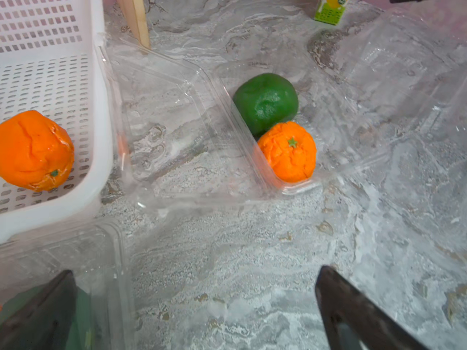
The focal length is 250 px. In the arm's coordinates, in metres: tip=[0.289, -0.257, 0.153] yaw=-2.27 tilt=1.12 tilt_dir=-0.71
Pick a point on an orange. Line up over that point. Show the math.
Orange: at (29, 149)
Where the gripper would land: (193, 312)
Gap right in the picture ≈ -0.148 m
Gap up in the picture ≈ 0.108 m
Picture right, in the arm's axes = (cos(yaw), sin(yaw)) = (cos(-2.27), sin(-2.27)) = (-0.644, -0.765)
Picture up, in the arm's axes = (-sin(yaw), cos(yaw)) = (0.765, -0.644)
Move = gap right * picture right + gap up * picture up = -0.148 * (-0.644, -0.765) + 0.108 * (0.765, -0.644) = (0.178, 0.044) m
New position = tip + move = (0.289, -0.257) + (0.178, 0.044) = (0.467, -0.213) m
Length of the move = sqrt(0.178^2 + 0.044^2) = 0.183 m
Lined up before the move (within 0.02 m)? 0.183 >= 0.02, so no
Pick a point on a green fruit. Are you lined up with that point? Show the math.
Green fruit: at (266, 101)
Where the gripper would land: (193, 312)
Gap right in the picture ≈ 0.076 m
Gap up in the picture ≈ 0.174 m
Picture right, in the arm's axes = (cos(yaw), sin(yaw)) = (cos(-2.27), sin(-2.27)) = (-0.644, -0.765)
Picture up, in the arm's axes = (-sin(yaw), cos(yaw)) = (0.765, -0.644)
Move = gap right * picture right + gap up * picture up = 0.076 * (-0.644, -0.765) + 0.174 * (0.765, -0.644) = (0.084, -0.170) m
New position = tip + move = (0.289, -0.257) + (0.084, -0.170) = (0.373, -0.427) m
Length of the move = sqrt(0.084^2 + (-0.170)^2) = 0.190 m
Lined up (within 0.02 m)? 0.190 >= 0.02, so no
